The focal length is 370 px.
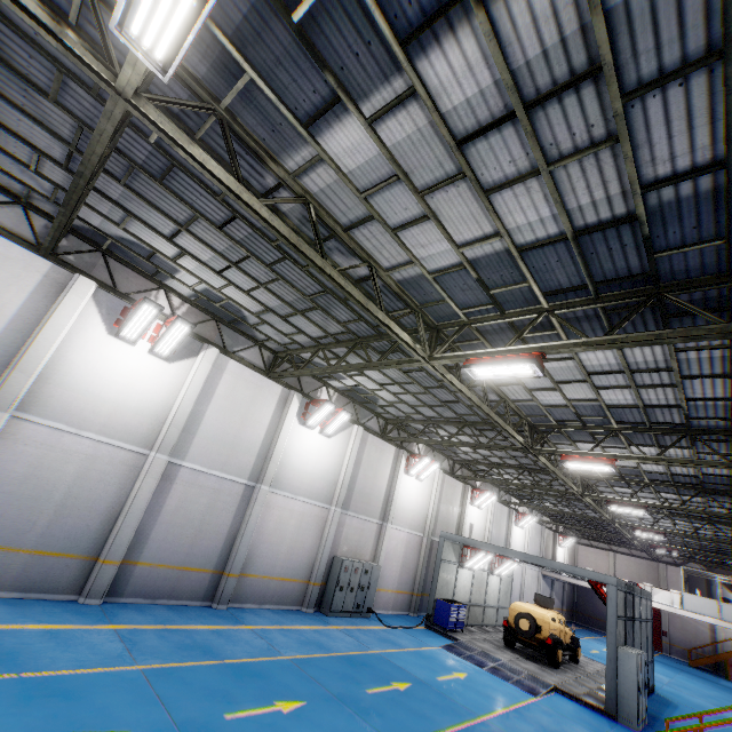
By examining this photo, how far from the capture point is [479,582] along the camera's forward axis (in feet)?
72.2

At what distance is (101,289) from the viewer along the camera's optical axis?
10.8 metres

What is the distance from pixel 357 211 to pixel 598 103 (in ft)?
13.0

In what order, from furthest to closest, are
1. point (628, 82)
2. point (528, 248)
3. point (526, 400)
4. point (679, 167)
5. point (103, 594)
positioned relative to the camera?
1. point (526, 400)
2. point (103, 594)
3. point (528, 248)
4. point (679, 167)
5. point (628, 82)

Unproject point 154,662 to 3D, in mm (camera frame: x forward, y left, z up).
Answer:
(7977, 4599, -6468)

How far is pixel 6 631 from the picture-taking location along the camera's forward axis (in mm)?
7512

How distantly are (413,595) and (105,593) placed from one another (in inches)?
610

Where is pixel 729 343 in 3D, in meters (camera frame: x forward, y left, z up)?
(7.50, -7.45, 0.46)

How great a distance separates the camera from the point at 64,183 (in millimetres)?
8648

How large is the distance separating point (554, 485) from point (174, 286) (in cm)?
2405

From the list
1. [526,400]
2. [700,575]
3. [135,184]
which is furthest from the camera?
[700,575]

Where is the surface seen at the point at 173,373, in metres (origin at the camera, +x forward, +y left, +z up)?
(12.07, 6.36, -0.25)

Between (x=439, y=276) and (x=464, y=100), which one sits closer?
(x=464, y=100)

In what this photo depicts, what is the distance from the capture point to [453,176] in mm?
5785

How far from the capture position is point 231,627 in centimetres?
1114

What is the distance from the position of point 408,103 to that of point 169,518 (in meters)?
12.8

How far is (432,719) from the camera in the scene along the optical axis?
9047mm

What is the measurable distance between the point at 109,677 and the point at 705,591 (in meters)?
49.5

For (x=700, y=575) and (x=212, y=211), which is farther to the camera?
(x=700, y=575)

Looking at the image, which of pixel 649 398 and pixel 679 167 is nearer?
pixel 679 167

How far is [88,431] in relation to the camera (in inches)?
406

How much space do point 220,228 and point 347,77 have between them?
4.80m

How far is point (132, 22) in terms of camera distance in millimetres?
3615
